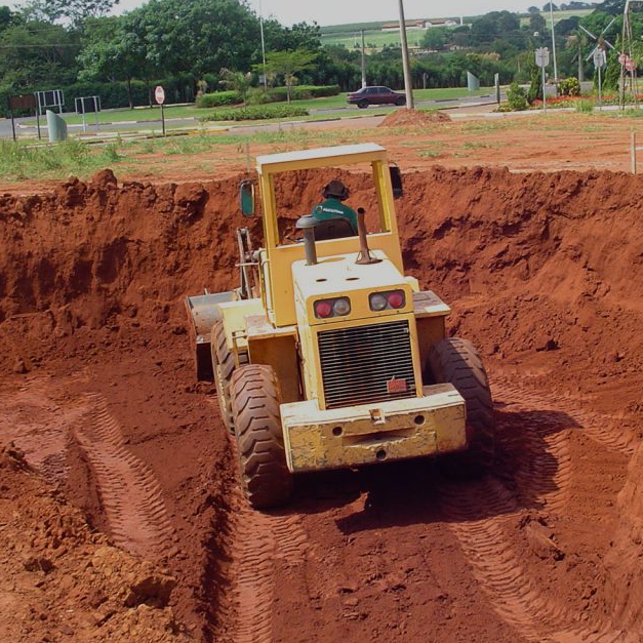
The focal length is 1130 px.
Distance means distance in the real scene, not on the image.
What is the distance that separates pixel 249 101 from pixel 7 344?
48.7 m

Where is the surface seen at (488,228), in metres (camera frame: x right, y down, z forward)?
(2.55, -1.42, 17.18)

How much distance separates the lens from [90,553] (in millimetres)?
7851

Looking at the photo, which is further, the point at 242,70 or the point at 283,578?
the point at 242,70

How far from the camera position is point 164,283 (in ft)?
59.6

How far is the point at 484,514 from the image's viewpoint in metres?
9.11

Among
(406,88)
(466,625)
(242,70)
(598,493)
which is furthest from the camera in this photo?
(242,70)

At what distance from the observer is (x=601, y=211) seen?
52.6ft

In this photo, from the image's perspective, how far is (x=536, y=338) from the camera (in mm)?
14349

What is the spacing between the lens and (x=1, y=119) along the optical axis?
72280mm

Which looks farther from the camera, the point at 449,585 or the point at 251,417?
the point at 251,417

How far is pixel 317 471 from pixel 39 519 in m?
2.16

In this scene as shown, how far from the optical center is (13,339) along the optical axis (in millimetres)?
16200

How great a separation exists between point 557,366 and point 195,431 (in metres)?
4.54

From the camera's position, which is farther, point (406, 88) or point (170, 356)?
point (406, 88)

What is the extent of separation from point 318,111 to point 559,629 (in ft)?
168

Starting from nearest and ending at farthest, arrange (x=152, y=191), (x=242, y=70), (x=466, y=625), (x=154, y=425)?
(x=466, y=625)
(x=154, y=425)
(x=152, y=191)
(x=242, y=70)

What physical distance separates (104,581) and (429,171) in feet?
42.6

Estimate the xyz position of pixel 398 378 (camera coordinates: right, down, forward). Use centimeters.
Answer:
(62, 46, 910)

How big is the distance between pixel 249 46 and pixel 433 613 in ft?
245

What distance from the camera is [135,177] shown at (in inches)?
963

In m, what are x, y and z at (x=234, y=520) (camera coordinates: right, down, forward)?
(-0.74, 1.68, 9.50)

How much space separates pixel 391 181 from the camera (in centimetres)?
1040
